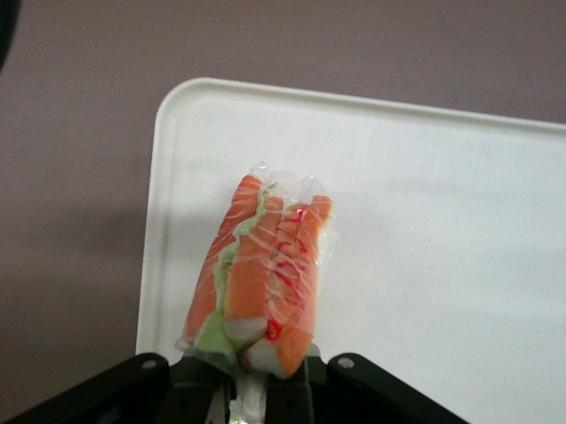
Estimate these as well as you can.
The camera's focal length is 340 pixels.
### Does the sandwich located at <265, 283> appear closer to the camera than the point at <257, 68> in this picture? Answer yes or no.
Yes.

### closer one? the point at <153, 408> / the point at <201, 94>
The point at <153, 408> is nearer.

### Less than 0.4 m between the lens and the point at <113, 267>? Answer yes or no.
Yes.

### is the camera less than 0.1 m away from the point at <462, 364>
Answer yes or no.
No.

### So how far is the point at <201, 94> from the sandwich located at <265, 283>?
That's roughly 0.173 m.

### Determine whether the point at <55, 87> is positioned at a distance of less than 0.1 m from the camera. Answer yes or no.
No.

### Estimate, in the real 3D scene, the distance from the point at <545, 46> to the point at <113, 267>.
Approximately 0.345 m.

